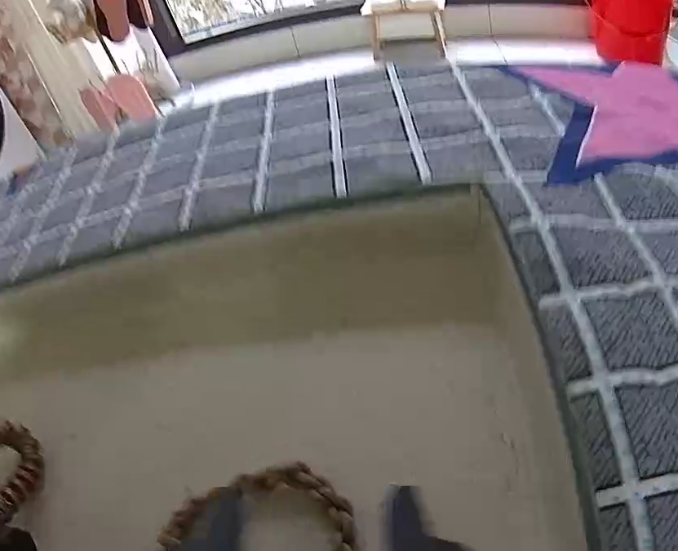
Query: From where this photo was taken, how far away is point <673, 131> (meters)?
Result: roughly 0.246m
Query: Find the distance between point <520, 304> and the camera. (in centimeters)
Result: roughly 14.9cm
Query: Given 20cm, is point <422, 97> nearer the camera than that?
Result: no
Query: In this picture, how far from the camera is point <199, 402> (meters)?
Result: roughly 0.177m
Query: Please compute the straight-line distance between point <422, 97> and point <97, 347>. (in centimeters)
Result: roughly 23.7cm
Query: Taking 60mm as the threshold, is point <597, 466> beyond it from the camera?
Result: yes
